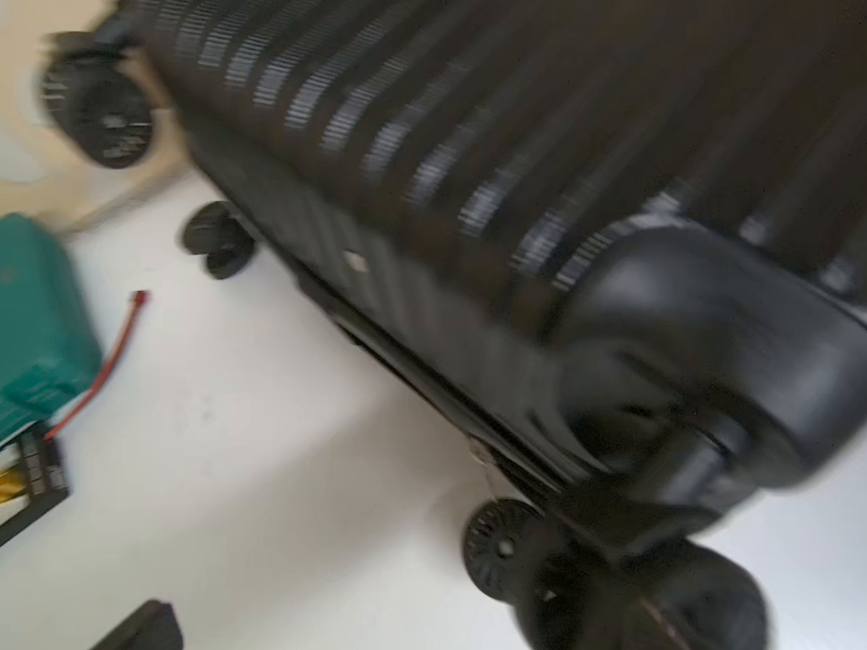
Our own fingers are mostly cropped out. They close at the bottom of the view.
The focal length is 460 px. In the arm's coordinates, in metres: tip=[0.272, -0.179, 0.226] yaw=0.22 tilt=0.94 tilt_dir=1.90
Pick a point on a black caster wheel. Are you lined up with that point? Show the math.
Black caster wheel: pixel (214, 237)
Spot straight below the gripper: (453, 612)
Offset right in the picture ~ -0.190 m
Offset up in the picture ~ 0.274 m
Picture right, in the arm's axes = (cos(yaw), sin(yaw)) = (cos(0.22), sin(0.22)) = (0.976, 0.218)
Picture up, in the arm's axes = (-sin(yaw), cos(yaw)) = (-0.218, 0.976)
Move = offset right * picture right + offset up * picture up = -0.190 * (0.976, 0.218) + 0.274 * (-0.218, 0.976) = (-0.245, 0.226) m
New position = tip + move = (0.272, -0.179) + (-0.245, 0.226) = (0.027, 0.047) m
Distance to move = sqrt((-0.245)**2 + 0.226**2) = 0.333 m
Lined up (within 0.02 m)? 0.333 >= 0.02, so no
